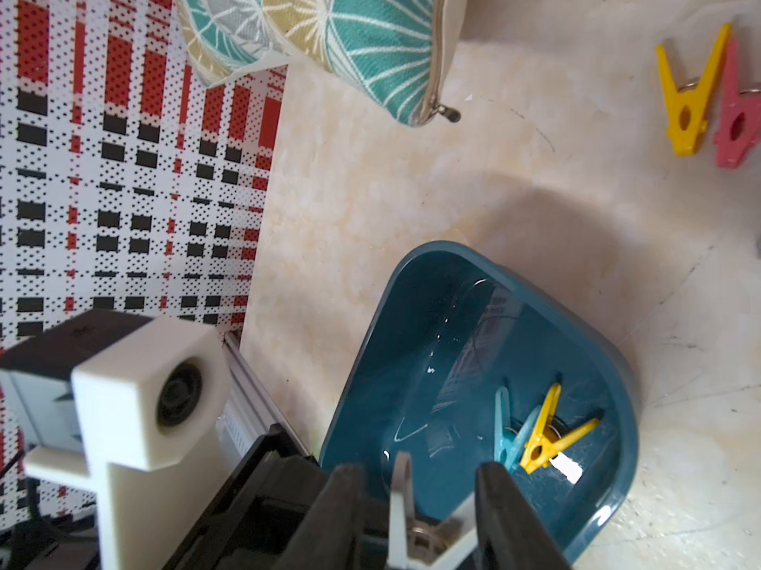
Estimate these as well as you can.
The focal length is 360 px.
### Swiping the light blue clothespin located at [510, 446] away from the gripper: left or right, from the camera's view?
right

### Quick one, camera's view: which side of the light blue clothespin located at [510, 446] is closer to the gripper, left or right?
left

